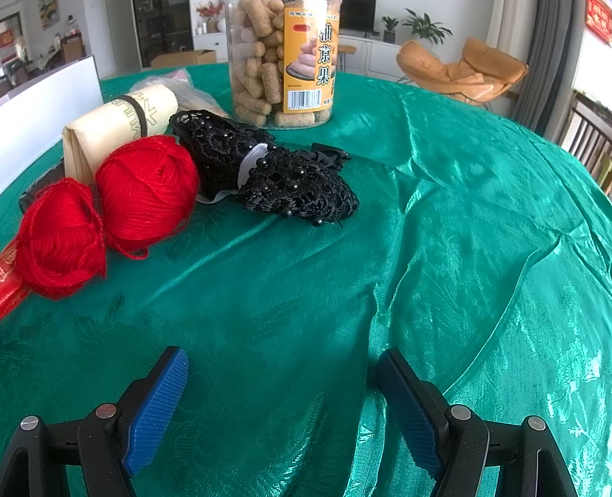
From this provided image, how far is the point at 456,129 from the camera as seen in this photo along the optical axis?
0.321 m

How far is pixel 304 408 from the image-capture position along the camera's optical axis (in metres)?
0.101

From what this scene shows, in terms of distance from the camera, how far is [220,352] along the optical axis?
0.115 m

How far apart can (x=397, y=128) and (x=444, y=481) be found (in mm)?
309

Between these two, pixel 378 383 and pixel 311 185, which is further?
pixel 311 185

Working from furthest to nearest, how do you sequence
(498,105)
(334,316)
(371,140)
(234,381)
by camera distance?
(498,105), (371,140), (334,316), (234,381)

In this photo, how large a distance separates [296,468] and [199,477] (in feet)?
0.118

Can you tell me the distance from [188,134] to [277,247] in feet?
0.274

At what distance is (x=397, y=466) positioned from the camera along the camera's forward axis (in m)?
0.084

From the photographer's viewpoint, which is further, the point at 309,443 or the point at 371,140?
the point at 371,140

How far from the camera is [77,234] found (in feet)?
0.351

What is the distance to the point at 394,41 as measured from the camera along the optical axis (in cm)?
208.2

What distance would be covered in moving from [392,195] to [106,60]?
4.430 meters

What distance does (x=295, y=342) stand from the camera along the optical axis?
0.396 feet

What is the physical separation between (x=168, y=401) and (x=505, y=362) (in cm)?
15.4

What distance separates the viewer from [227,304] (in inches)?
5.17

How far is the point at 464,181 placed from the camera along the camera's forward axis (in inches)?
8.95

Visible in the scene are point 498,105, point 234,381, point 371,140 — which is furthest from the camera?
point 498,105

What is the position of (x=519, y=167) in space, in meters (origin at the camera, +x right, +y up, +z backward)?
(0.265, 0.106, -0.281)

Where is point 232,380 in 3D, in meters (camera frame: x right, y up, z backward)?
(-0.029, -0.053, -0.106)

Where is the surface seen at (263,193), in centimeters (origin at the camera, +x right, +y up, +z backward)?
(-2.0, 2.7, -13.8)

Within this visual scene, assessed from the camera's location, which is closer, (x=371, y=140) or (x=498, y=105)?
(x=371, y=140)

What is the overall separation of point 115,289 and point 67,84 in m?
0.363
